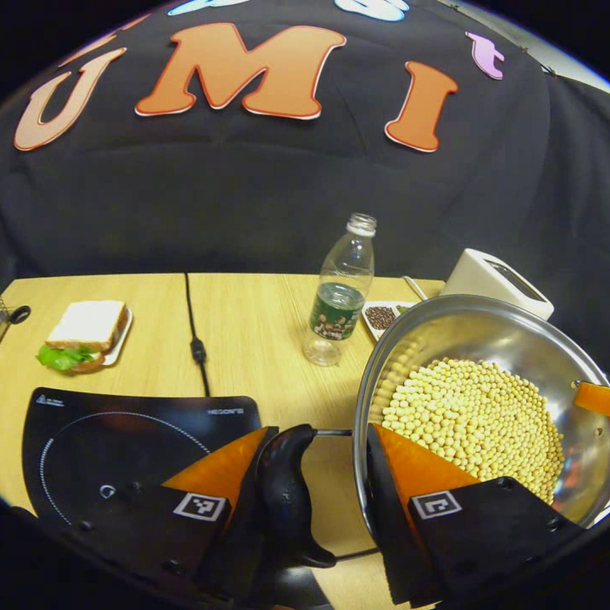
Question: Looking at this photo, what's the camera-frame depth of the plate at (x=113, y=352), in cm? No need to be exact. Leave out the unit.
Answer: 28

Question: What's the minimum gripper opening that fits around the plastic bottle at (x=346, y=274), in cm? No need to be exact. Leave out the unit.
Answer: 5

